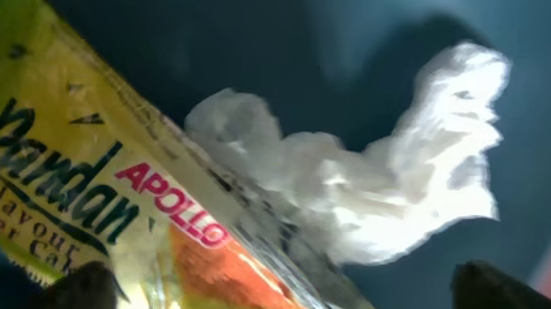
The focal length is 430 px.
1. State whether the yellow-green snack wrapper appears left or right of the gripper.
left
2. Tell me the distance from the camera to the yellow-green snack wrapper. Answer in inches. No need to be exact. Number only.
4
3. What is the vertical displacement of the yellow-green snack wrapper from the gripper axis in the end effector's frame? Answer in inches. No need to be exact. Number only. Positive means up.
1
